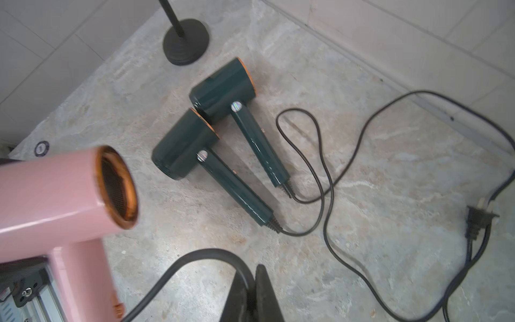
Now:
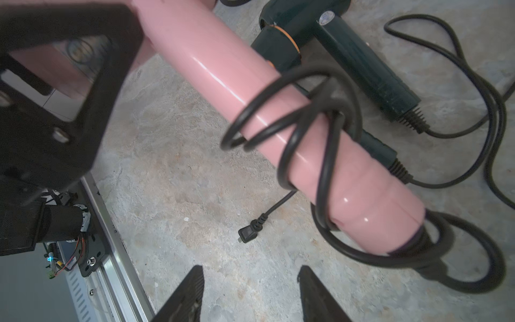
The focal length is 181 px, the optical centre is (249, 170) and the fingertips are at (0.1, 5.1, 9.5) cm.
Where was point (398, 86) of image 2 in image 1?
[278, 165]
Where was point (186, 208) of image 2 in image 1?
[124, 243]
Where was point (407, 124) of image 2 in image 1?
[284, 191]
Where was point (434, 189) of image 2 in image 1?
[297, 237]
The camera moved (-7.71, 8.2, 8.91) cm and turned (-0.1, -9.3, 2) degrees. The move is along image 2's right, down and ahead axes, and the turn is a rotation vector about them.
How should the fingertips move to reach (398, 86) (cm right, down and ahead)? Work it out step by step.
Match in image 1: (278, 165)
Lens distortion: small
With the camera's turn undone = (278, 165) rotated by (0.1, 9.3, -2) degrees = (309, 163)
Disparity in x = 309 − 398 = -89 px
Pixels from centre = 309 − 249 = 60 px
Depth = (focal length × move right − pixels from centre × move ahead) / disparity = (181 × (-7.71) − 60 × 8.91) / (-89) = (-1395.51 − 534.6) / (-89) = -1930.11 / (-89) = 21.7 cm
Right of the camera ≈ 17.9 cm
Down from the camera ≈ -9.5 cm
Offset = (right, down, depth) − fingertips = (17.9, -9.5, 21.7) − (0.1, 5.1, 9.5) = (17.8, -14.6, 12.2) cm
Would the fingertips close on that exact spot? no
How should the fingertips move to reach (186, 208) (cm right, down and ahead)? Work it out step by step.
Match in image 1: (124, 243)
Lens distortion: small, but non-square pixels can throw off triangulation
Estimated depth ≈ 31.2 cm
Right of the camera ≈ -10.8 cm
Down from the camera ≈ 6.1 cm
Offset = (right, down, depth) − fingertips = (-10.8, 6.1, 31.2) − (0.1, 5.1, 9.5) = (-10.9, 1.0, 21.7) cm
Would the fingertips close on that exact spot? no
